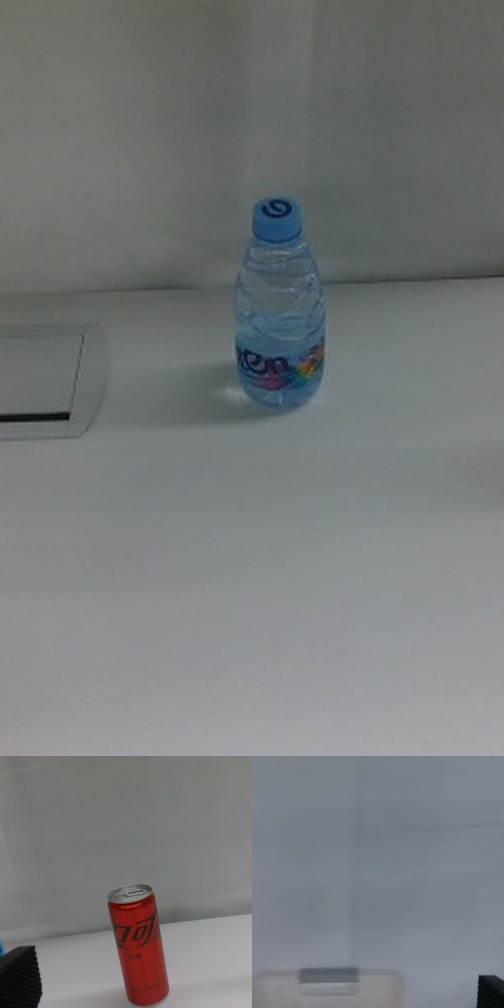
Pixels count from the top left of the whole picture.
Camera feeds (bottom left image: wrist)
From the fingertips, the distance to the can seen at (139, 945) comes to 9.7 inches.
